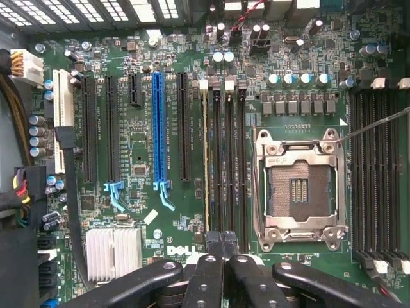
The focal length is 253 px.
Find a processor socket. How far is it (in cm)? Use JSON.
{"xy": [300, 188], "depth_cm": 21.3}
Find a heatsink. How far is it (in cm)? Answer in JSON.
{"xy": [114, 252], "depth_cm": 21.0}
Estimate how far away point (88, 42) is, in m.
0.218
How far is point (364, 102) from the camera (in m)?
0.205
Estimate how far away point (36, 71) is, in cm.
21.1
